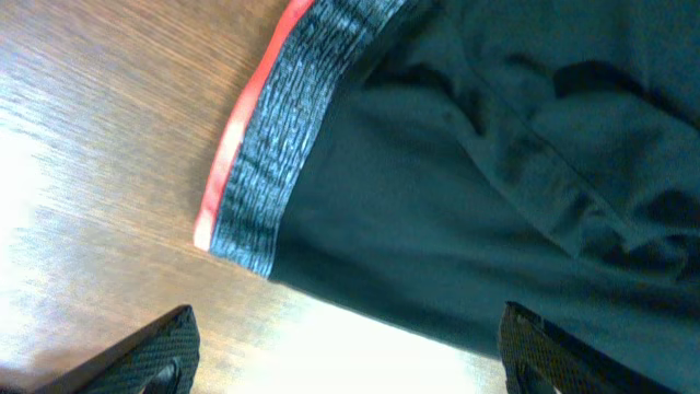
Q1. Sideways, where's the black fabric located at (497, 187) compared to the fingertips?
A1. right by 9.1 centimetres

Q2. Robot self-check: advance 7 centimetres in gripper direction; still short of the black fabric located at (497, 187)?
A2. yes

